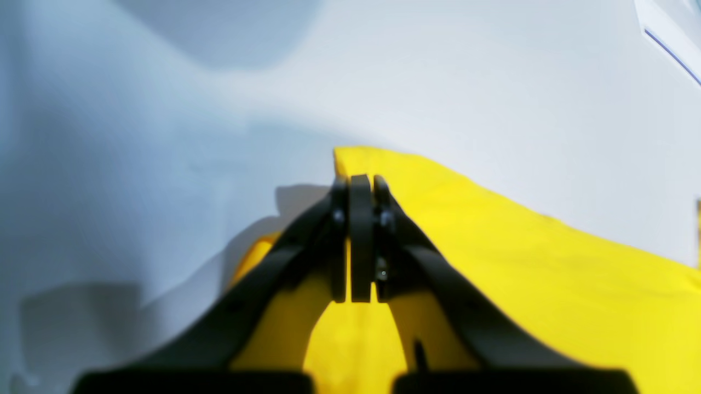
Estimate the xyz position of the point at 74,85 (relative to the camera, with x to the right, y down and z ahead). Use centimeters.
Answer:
(-15.3, -6.2, 15.9)

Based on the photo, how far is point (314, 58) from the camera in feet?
0.677

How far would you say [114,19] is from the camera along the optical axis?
0.570 ft

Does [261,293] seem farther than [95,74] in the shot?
No

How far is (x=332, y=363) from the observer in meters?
0.169

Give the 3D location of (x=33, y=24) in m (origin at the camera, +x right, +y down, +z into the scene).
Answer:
(-0.181, -0.098, 0.161)

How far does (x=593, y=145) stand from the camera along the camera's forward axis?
0.280 m

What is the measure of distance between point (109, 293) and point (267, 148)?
10.8cm

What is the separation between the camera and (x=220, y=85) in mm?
182

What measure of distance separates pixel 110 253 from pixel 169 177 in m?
0.047

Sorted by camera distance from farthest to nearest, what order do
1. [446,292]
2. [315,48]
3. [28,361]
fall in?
[315,48], [28,361], [446,292]

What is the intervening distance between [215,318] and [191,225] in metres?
0.117

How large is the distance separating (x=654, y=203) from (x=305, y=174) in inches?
13.76

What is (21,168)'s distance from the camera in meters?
0.143

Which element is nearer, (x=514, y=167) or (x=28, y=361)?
(x=28, y=361)

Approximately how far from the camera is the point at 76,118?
6.11 inches

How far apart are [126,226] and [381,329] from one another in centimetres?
15.0

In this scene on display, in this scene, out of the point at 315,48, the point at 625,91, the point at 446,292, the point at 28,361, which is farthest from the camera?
the point at 625,91

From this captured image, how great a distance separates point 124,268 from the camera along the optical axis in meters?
0.146

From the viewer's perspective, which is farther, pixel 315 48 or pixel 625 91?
pixel 625 91

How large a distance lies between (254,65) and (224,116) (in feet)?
0.138

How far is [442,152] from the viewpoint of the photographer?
22.2cm

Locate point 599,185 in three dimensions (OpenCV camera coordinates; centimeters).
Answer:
(22.6, -1.4, 27.3)
